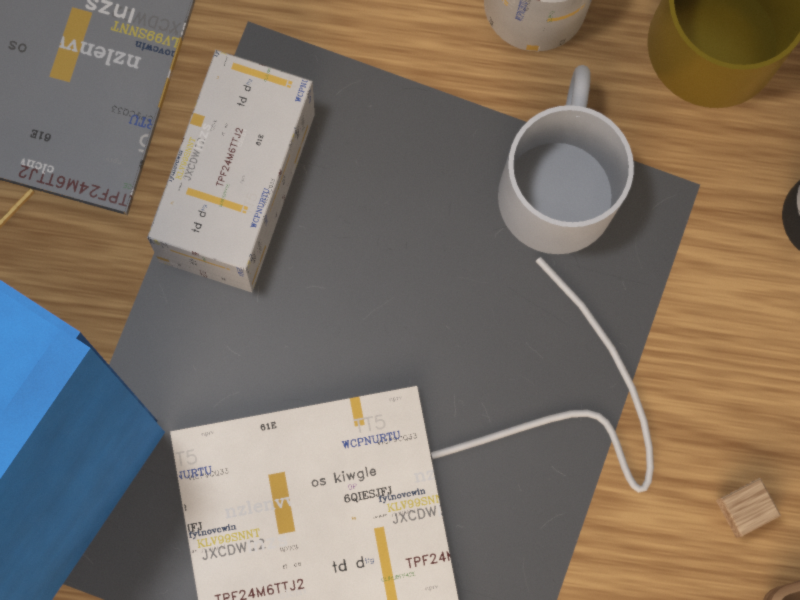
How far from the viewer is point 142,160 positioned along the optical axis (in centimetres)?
114.7

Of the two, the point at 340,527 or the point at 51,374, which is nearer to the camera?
the point at 51,374

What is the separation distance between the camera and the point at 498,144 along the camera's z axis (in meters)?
1.163

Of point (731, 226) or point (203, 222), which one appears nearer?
point (203, 222)

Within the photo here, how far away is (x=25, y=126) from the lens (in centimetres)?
114.8

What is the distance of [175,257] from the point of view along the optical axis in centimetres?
110.6

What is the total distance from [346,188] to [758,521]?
33.5 cm

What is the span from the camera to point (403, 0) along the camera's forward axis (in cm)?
118.1

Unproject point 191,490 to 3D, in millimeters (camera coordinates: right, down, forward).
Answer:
(-129, 118, 1104)

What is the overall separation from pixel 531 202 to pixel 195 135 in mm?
224

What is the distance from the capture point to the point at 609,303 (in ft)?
3.758

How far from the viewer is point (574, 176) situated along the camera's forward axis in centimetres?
115.6

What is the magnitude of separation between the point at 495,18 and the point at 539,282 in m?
0.173

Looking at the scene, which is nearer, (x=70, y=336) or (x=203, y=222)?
(x=70, y=336)

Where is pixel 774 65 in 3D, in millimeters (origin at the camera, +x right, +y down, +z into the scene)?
(232, -145, 1104)

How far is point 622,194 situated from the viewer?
107.9 centimetres

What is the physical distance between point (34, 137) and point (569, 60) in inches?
13.87
